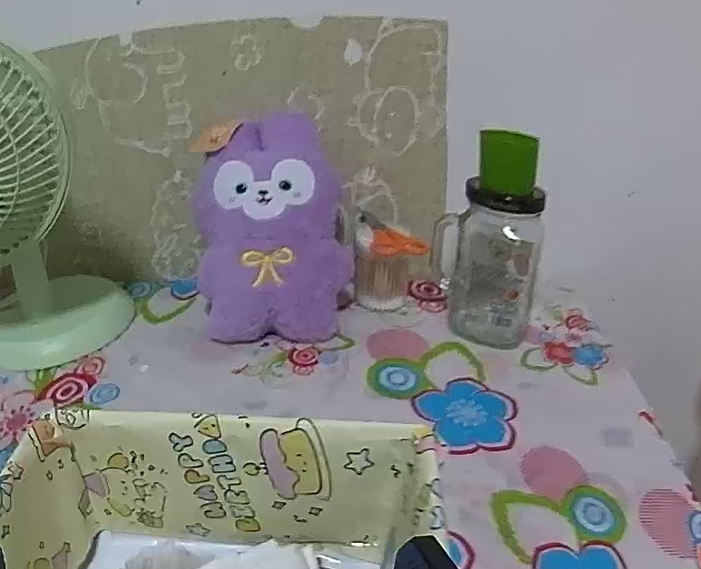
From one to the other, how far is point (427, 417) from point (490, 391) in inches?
2.61

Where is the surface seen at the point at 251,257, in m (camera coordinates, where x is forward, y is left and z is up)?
(0.477, 0.084, 0.023)

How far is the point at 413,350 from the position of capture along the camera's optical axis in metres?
0.492

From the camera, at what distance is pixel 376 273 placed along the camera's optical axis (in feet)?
1.773

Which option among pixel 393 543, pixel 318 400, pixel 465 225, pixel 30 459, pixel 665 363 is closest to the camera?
pixel 30 459

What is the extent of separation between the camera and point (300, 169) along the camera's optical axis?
505mm

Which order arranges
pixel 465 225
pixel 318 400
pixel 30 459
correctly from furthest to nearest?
pixel 465 225, pixel 318 400, pixel 30 459

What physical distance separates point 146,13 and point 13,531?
495mm

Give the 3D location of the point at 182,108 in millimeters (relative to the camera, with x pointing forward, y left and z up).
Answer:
(542, 162, 188)

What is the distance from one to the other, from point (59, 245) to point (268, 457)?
1.556 feet

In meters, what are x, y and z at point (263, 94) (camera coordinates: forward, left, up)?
(0.543, 0.078, 0.195)

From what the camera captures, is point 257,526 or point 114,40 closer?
point 257,526

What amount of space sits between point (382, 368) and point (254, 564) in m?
0.277

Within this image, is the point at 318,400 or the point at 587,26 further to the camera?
the point at 587,26

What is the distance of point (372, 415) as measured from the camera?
41.1 cm

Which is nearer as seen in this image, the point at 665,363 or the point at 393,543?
the point at 393,543

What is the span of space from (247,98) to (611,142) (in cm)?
39.9

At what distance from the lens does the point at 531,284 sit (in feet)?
1.575

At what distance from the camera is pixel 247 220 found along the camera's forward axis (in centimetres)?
48.1

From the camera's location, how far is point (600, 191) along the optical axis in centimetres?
59.5

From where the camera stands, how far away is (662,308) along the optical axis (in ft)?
2.153

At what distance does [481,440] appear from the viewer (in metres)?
0.388
